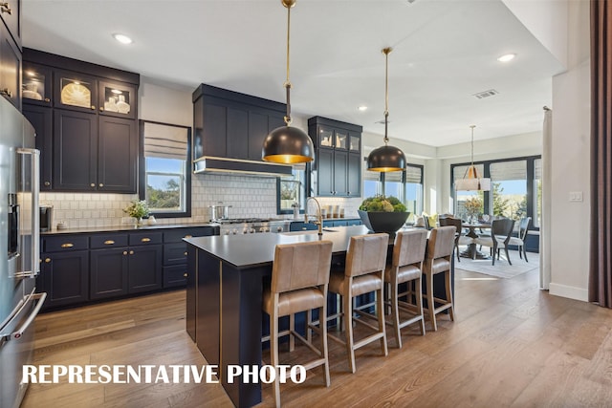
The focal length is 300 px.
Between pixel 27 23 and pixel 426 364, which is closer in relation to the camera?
pixel 426 364

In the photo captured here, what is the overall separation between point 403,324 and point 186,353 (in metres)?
1.83

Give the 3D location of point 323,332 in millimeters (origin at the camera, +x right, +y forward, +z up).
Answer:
(122, 2039, -889)

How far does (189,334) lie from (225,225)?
1830mm

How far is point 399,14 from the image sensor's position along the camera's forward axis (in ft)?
8.71

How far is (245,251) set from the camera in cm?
212

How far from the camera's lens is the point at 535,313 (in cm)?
325

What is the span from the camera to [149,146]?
4285mm

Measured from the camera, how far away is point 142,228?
3.73 m

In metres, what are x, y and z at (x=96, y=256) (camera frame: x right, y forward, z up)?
(-2.43, 3.43, -0.61)

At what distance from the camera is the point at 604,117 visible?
137 inches

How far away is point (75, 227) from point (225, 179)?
2101mm

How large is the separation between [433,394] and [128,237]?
3.55 m

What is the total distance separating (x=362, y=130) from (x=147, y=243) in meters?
4.96

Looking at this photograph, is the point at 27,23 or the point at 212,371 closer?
the point at 212,371

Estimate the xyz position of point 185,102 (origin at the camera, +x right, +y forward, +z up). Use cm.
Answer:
(-187, 462, 158)

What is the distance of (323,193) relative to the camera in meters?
5.93

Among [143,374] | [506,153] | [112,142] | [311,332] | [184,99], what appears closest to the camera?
[143,374]

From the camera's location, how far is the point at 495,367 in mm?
2201

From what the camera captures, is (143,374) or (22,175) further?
(143,374)

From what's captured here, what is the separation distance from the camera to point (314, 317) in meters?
2.80

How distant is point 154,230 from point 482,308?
4082 mm

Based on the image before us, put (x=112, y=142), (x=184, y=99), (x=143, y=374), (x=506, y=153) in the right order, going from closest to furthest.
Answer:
(x=143, y=374) → (x=112, y=142) → (x=184, y=99) → (x=506, y=153)
